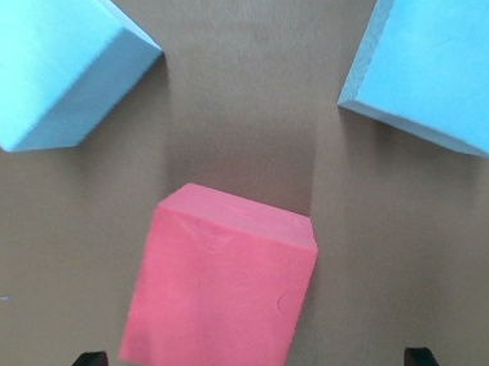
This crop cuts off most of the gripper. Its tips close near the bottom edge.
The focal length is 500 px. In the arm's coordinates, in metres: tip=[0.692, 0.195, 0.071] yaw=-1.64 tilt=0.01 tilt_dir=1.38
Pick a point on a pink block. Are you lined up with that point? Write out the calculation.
Pink block: pixel (220, 304)
Where the gripper would land: (260, 335)
Gap right in the image: about -0.014 m
Gap up in the image: about 0.012 m
Image right, in the arm's axes = (cos(yaw), sin(yaw)) = (cos(-1.64), sin(-1.64)) = (-0.069, -0.998)
Image up, in the arm's axes = (-sin(yaw), cos(yaw)) = (0.998, -0.069)
Move = gap right * image right + gap up * image up = -0.014 * (-0.069, -0.998) + 0.012 * (0.998, -0.069) = (0.013, 0.013) m
Target = tip + move = (0.692, 0.195) + (0.013, 0.013) = (0.705, 0.208) m
Length of the move = sqrt(0.013^2 + 0.013^2) = 0.018 m
Lined up (within 0.02 m)? 0.018 < 0.02, so yes
